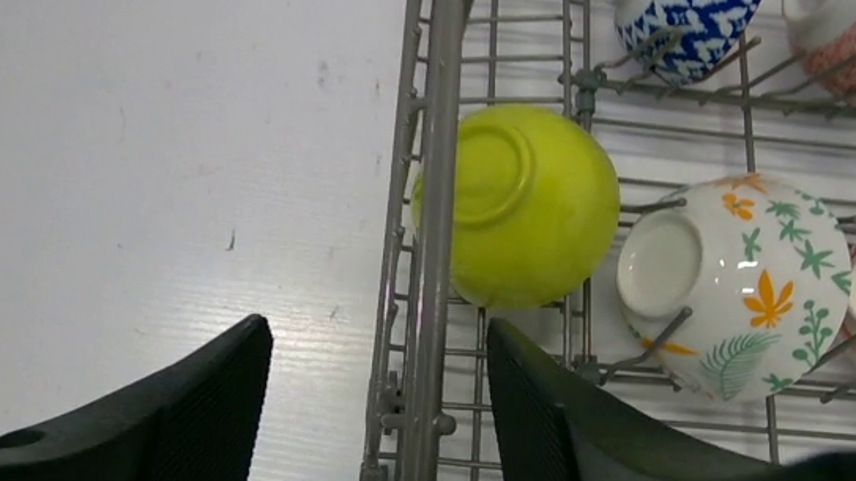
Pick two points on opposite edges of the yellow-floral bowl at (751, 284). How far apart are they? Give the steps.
True span ~ 9.4 cm
Edge pixels: (680, 207), (808, 371)
Span in the image = sqrt((808 - 680)**2 + (371 - 207)**2) = 208 px
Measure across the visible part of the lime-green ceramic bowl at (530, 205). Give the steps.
True span ~ 10.0 cm
Edge pixels: (532, 306), (541, 107)
Span in the image = sqrt((541 - 532)**2 + (306 - 107)**2) = 199 px
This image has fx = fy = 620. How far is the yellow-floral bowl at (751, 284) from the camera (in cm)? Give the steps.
Depth = focal length * true span / span in the image = 620 * 9.4 / 208 = 28.0 cm
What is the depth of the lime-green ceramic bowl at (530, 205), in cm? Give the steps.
Depth = focal length * true span / span in the image = 620 * 10.0 / 199 = 31.2 cm
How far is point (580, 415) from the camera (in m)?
0.085
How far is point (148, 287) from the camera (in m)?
0.386
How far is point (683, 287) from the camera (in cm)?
28.7
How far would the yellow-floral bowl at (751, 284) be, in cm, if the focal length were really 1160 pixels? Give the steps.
Depth = focal length * true span / span in the image = 1160 * 9.4 / 208 = 52.4 cm
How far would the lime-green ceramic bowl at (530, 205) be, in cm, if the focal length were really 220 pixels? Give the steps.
Depth = focal length * true span / span in the image = 220 * 10.0 / 199 = 11.1 cm
